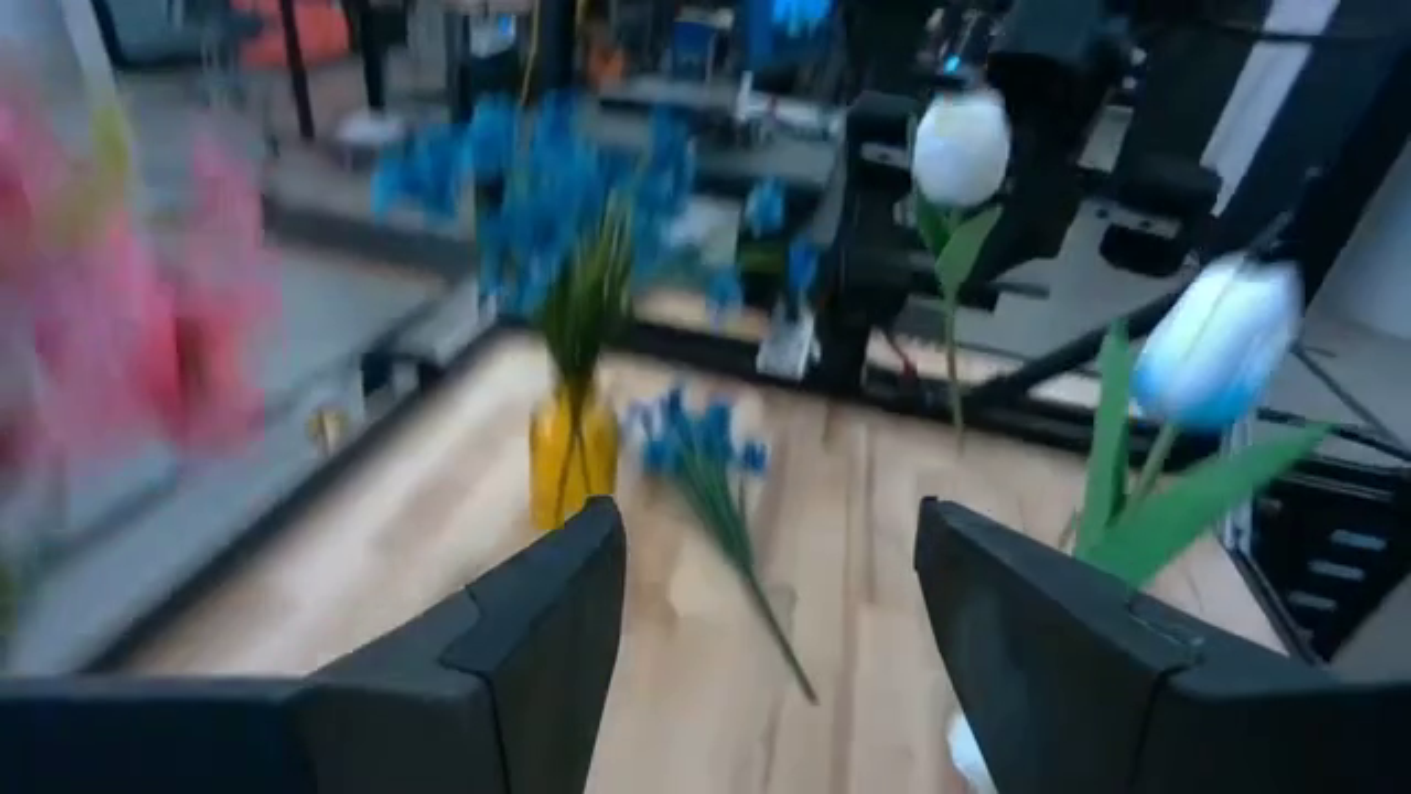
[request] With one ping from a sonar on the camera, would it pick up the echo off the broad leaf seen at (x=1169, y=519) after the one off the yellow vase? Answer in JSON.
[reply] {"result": "no"}
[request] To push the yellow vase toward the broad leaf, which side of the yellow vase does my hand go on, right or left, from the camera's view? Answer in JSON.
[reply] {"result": "left"}
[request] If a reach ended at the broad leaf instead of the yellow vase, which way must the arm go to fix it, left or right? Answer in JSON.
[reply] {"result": "left"}
